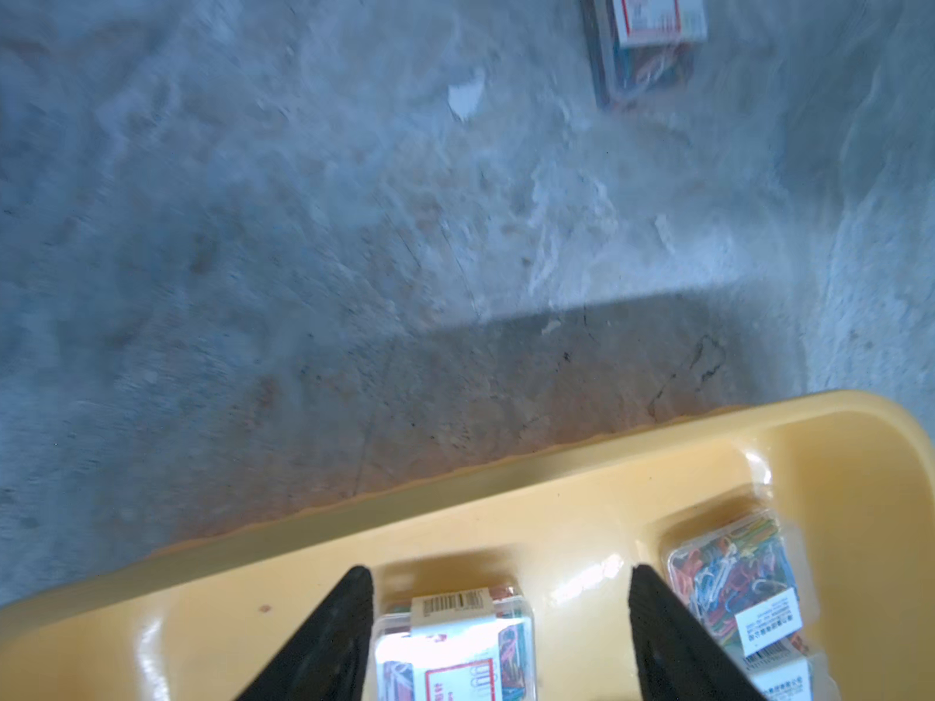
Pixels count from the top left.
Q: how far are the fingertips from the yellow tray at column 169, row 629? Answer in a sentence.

Distance from the claw tips to the yellow tray at column 169, row 629 is estimated at 16.7 cm.

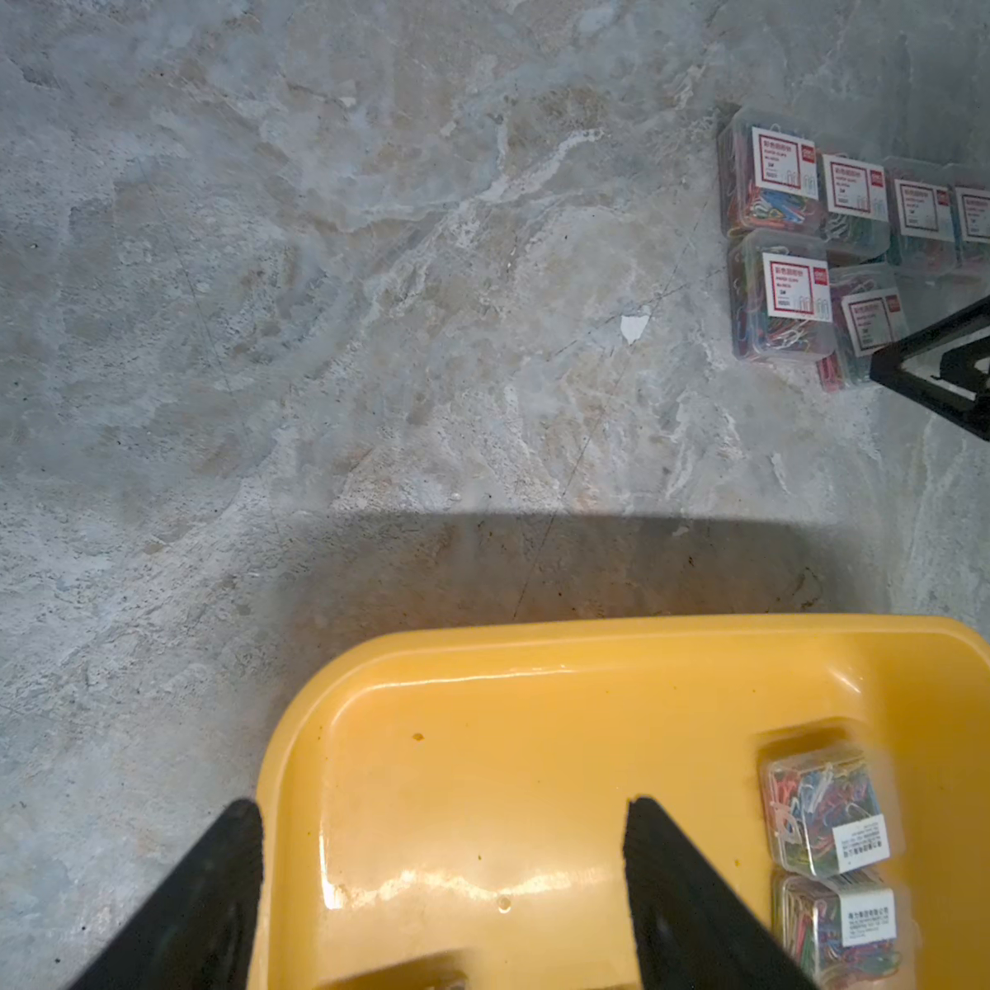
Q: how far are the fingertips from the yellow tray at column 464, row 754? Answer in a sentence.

Distance from the claw tips to the yellow tray at column 464, row 754 is estimated at 17.3 cm.

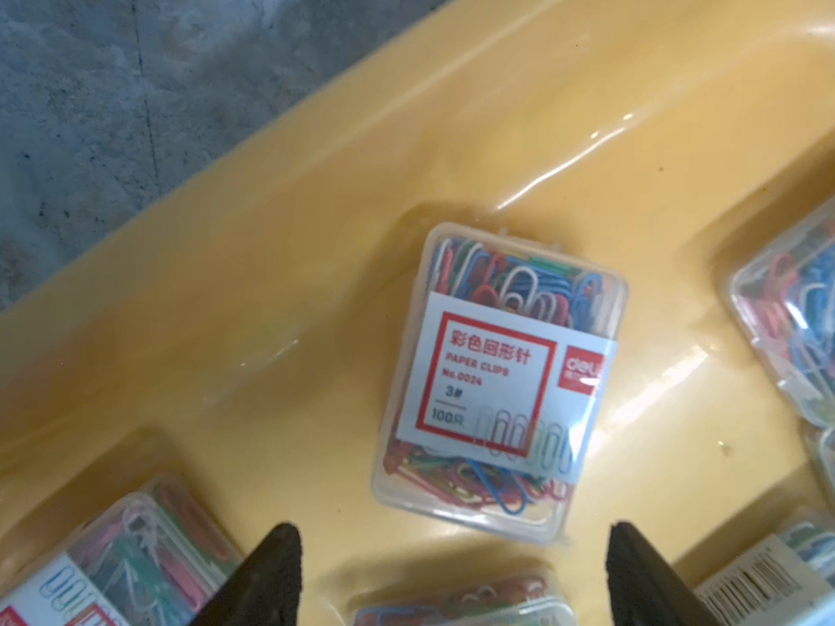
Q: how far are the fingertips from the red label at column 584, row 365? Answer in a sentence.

Distance from the claw tips to the red label at column 584, row 365 is estimated at 4.9 cm.

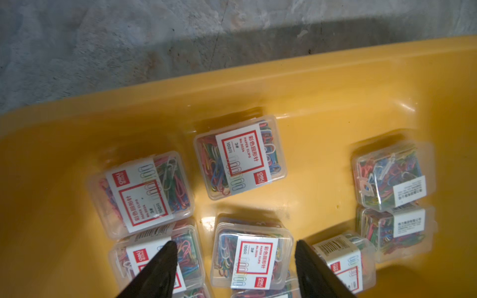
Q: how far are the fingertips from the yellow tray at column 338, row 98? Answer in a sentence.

Distance from the claw tips to the yellow tray at column 338, row 98 is estimated at 14.8 cm.

